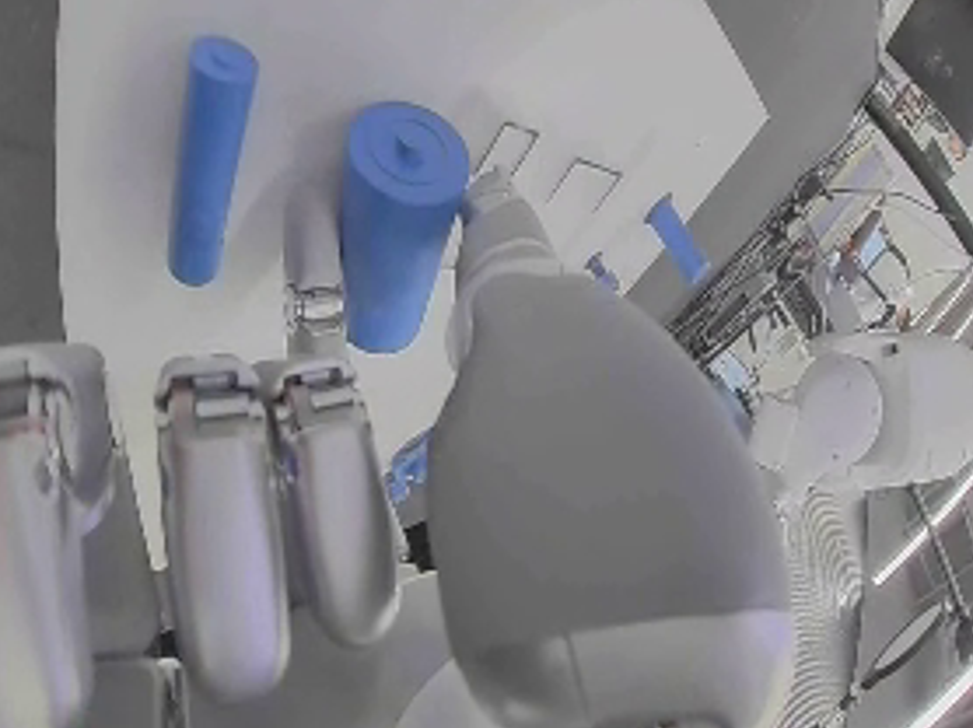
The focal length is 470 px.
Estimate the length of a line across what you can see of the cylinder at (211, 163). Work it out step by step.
Physical size ≈ 5.2 cm
Edge pixels: (196, 285), (227, 39)
Apparent size = √((227 − 196)² + (285 − 39)²) = 248 px
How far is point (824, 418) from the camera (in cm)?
28.3
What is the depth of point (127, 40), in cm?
7.8
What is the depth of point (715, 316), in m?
0.703
